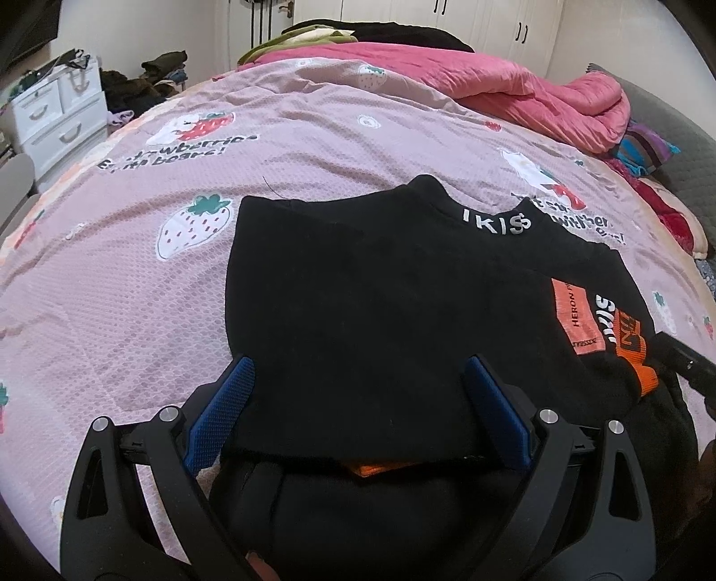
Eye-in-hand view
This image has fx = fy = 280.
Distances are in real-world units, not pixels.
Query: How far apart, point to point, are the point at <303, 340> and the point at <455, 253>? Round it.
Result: The 3D distance between the point at <303, 340> and the point at <455, 253> comes to 0.12 m.
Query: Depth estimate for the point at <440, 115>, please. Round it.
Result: The range from the camera to the point at <440, 115> is 0.47 m.
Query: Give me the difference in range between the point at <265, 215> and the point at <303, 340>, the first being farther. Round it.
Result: The point at <265, 215> is farther from the camera than the point at <303, 340> by 0.04 m.
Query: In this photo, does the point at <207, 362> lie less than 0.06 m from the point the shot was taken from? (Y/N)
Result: N
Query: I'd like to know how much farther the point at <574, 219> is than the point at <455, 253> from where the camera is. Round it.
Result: Behind the point at <455, 253>, at a greater camera distance, sits the point at <574, 219>, by 0.10 m.
